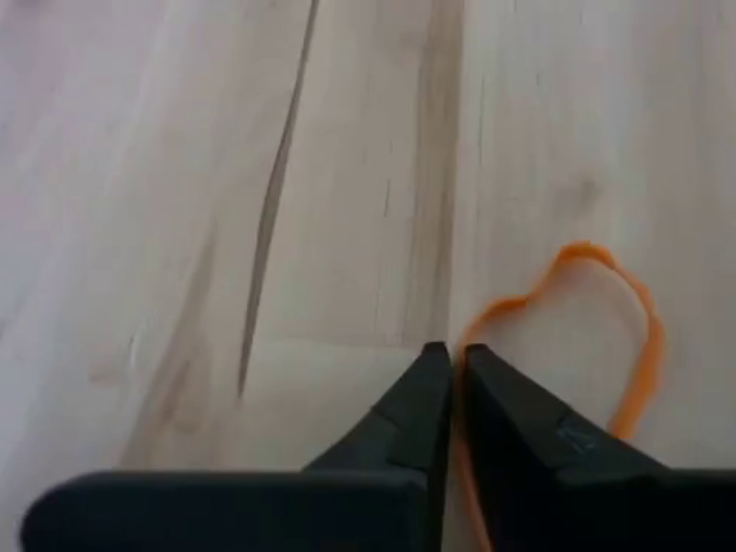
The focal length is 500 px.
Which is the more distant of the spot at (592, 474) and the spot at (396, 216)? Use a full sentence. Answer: Looking at the spot at (592, 474) and the spot at (396, 216), the one further back is the spot at (396, 216).
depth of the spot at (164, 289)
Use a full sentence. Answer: The photo places the spot at (164, 289) at a depth of 11.5 cm.
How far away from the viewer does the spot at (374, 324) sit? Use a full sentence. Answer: The spot at (374, 324) has a depth from the camera of 10.8 cm.
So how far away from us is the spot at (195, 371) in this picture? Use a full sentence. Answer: The range from the camera to the spot at (195, 371) is 10.9 cm.
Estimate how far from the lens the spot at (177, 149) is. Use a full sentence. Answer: Looking through the camera, the spot at (177, 149) is about 12.7 cm away.
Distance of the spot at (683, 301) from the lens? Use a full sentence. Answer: In camera coordinates, the spot at (683, 301) has a depth of 10.2 cm.
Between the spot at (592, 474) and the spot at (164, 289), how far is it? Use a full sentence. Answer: The spot at (592, 474) lies at a distance from the spot at (164, 289) of about 9.6 cm.
